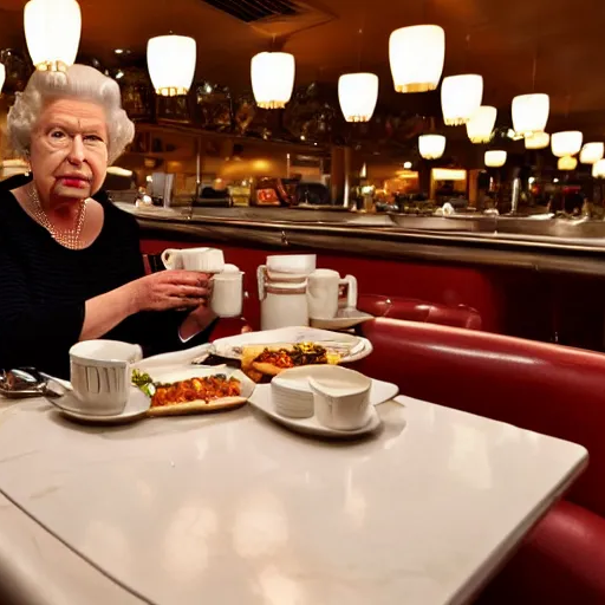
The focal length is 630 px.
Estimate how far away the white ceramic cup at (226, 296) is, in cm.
143.9
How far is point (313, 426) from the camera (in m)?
0.99
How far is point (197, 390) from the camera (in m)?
1.07
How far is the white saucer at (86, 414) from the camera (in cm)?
99.2
